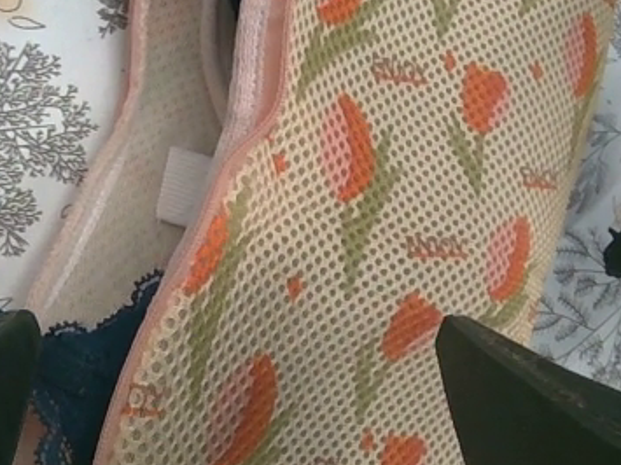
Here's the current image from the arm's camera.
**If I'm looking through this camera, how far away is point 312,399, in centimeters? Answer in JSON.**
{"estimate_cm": 18.2}

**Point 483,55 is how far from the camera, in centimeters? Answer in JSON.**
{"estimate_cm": 22.5}

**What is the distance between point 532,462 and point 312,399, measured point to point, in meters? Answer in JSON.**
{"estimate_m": 0.084}

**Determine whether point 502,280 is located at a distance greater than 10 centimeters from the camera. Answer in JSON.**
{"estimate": true}

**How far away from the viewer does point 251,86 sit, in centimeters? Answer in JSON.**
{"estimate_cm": 17.1}

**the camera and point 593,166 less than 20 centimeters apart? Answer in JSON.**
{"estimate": false}

